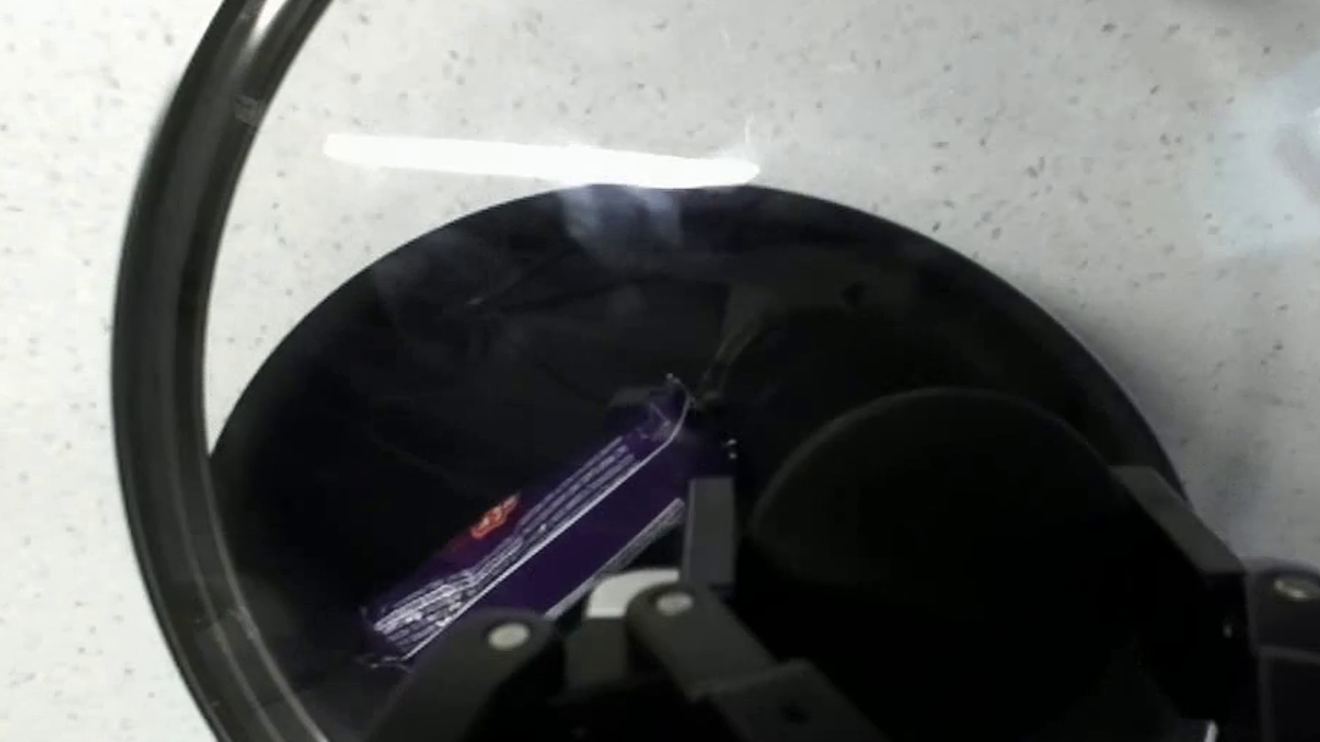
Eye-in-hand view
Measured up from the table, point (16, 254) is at 0.0 inches.
